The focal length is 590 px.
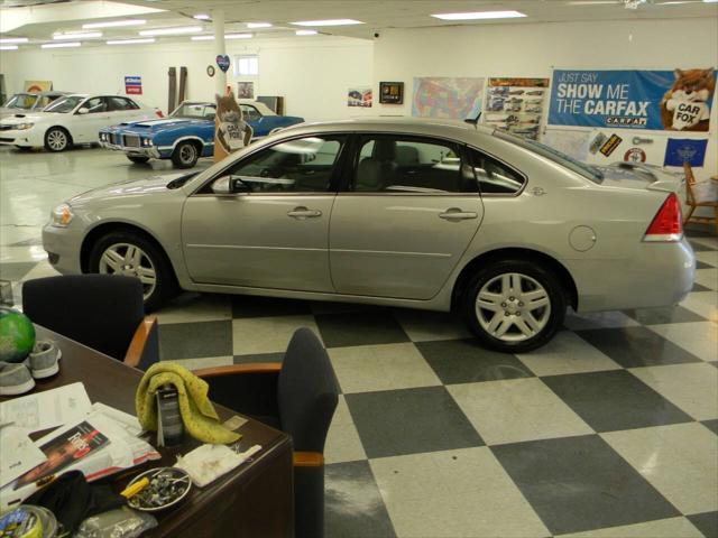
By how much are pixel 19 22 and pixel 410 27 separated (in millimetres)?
9394

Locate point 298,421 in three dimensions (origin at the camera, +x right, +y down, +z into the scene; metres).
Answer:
(-0.17, 0.43, 1.66)

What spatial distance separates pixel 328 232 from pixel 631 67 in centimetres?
604

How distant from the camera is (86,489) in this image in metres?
1.24

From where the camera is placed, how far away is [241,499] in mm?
1359

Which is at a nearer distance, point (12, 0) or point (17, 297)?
point (17, 297)

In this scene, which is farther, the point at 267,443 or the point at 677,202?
the point at 677,202

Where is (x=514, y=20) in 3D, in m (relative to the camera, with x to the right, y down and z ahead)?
(2.14, -3.43, 8.08)

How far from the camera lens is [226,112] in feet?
28.0

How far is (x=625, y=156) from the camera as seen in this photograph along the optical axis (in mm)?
7887

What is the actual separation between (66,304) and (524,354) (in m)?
2.56

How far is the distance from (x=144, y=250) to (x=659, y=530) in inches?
131

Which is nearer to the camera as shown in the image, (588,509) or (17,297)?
(588,509)

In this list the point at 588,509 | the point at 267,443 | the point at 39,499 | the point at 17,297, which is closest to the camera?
the point at 39,499

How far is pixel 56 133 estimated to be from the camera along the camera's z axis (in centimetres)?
1288

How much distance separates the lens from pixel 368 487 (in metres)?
2.41

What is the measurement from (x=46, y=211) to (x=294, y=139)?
16.7 ft

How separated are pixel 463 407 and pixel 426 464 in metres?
0.54

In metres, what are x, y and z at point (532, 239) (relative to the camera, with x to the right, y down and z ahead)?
(0.99, -0.17, 3.36)

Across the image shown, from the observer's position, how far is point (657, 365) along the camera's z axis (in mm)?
3525

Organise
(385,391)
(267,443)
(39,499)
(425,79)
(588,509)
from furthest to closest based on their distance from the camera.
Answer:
(425,79)
(385,391)
(588,509)
(267,443)
(39,499)

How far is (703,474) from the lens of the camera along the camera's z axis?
8.25ft

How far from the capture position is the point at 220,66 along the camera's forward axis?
8852 mm
